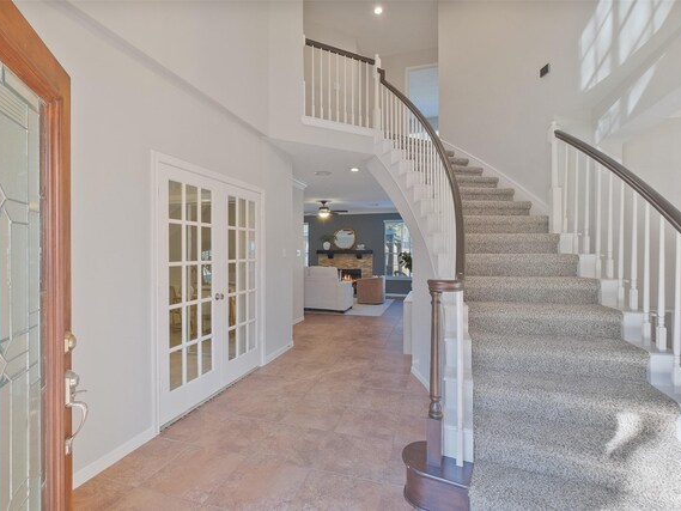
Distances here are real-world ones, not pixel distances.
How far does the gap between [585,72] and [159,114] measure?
383cm

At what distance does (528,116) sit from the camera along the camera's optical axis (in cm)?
422

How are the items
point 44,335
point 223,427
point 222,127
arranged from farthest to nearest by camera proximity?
point 222,127 → point 223,427 → point 44,335

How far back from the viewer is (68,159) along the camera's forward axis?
3.78 feet

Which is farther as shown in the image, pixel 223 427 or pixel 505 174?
pixel 505 174

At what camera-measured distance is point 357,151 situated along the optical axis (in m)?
4.50

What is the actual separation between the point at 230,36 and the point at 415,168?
2389mm

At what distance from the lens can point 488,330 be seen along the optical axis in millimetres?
2488

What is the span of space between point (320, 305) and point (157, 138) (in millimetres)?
5499

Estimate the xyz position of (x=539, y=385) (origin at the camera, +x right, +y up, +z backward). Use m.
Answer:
(1.16, -0.76, -2.03)

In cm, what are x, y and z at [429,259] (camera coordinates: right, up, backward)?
(90, -4, -353)

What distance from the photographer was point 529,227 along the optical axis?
11.6 ft

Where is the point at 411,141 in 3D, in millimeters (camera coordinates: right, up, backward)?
(887, 1430, -4362)

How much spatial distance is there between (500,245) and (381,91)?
2674 millimetres

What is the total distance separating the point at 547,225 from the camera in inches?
139

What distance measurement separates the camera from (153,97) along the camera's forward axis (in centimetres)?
252

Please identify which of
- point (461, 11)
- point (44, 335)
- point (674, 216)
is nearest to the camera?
point (44, 335)

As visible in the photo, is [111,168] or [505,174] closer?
[111,168]

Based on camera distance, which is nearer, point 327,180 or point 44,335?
point 44,335

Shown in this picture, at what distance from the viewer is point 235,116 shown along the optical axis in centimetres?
342

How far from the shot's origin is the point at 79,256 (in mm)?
1982

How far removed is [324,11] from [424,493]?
6.79 m

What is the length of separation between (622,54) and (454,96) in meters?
2.91
